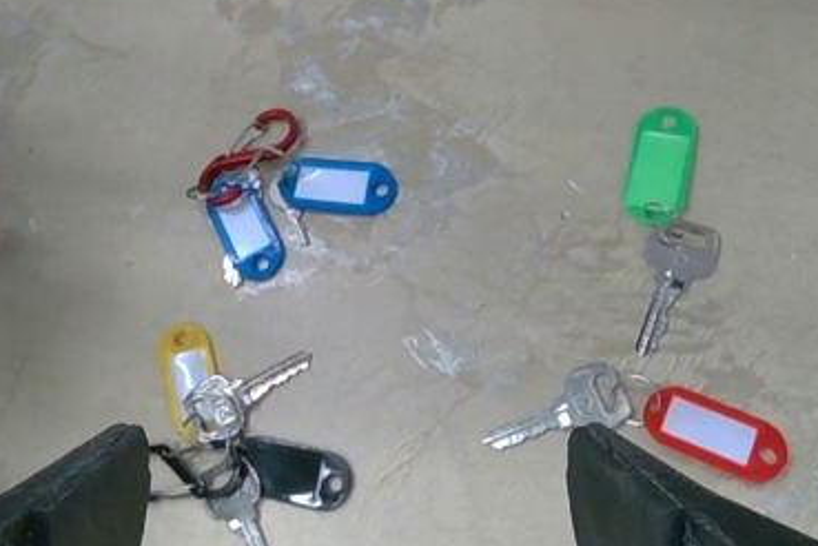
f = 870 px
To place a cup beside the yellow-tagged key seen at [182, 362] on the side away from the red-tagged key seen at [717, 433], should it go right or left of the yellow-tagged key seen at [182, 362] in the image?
left
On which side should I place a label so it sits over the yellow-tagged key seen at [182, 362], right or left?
left
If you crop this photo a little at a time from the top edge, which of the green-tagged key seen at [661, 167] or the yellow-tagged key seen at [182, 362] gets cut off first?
the green-tagged key
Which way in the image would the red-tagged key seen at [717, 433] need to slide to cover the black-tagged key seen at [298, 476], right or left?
left
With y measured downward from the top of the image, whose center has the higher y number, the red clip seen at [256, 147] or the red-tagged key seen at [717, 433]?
the red-tagged key
